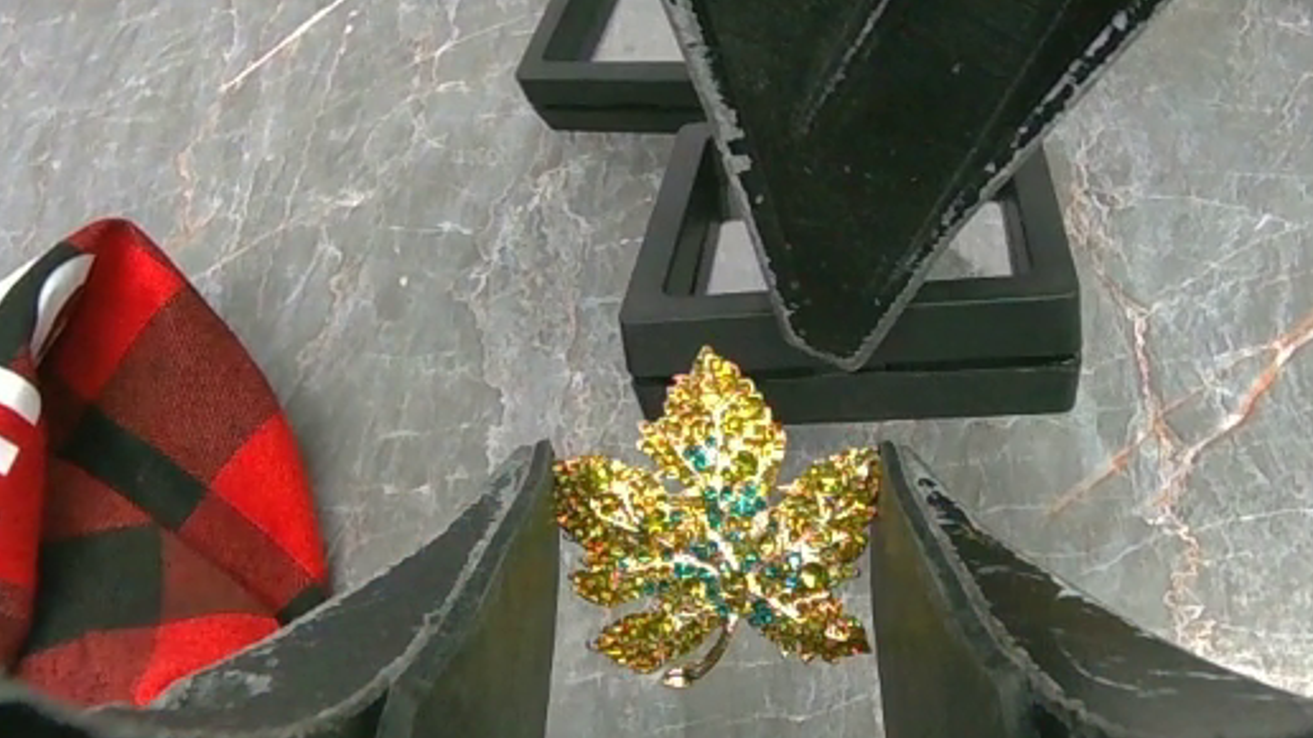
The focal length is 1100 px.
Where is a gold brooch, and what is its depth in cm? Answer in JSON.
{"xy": [739, 548], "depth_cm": 13.8}
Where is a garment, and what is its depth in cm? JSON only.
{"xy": [26, 505], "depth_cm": 23.3}
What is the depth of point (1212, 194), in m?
0.241
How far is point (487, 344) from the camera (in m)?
0.285
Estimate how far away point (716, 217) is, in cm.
20.7
